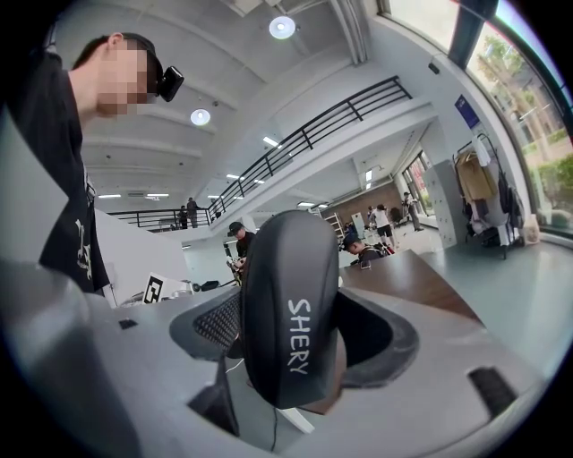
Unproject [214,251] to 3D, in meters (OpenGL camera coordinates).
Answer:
(-4.039, -1.558, -6.696)

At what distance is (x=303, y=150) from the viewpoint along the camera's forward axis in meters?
3.06

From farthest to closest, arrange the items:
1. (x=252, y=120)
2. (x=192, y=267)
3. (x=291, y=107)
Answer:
1. (x=192, y=267)
2. (x=252, y=120)
3. (x=291, y=107)

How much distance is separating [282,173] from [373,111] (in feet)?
8.34

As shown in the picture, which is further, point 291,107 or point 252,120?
point 252,120

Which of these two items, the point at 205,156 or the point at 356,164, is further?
the point at 205,156

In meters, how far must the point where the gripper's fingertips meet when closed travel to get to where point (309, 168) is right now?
3.01

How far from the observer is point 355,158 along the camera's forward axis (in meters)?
2.94

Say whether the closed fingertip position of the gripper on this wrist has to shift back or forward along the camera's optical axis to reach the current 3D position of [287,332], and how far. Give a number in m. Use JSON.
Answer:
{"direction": "back", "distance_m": 0.027}

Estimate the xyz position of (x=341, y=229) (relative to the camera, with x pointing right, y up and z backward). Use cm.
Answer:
(281.1, -33.0, -686.4)

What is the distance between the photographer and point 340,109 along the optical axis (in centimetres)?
243.9

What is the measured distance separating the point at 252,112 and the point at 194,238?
4.85 metres

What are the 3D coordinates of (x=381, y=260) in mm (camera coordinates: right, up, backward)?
(816, -330, -1020)

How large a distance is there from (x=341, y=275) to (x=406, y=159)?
5339 mm

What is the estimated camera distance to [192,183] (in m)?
6.08

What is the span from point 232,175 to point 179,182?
2934 mm

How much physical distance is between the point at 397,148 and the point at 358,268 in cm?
433.0

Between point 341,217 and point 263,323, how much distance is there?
740.9 centimetres

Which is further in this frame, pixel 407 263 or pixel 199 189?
pixel 199 189

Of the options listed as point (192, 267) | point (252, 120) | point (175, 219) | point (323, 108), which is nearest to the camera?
point (323, 108)

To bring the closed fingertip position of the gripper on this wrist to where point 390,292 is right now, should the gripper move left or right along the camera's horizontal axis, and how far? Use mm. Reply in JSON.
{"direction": "right", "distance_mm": 554}

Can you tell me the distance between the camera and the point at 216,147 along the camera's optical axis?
465.8 centimetres

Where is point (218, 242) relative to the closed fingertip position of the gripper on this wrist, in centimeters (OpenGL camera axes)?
(-396.9, -105.4, -691.3)

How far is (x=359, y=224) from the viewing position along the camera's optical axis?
20.725ft

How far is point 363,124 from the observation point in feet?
6.80

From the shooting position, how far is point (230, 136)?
4.20m

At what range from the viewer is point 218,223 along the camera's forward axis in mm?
4733
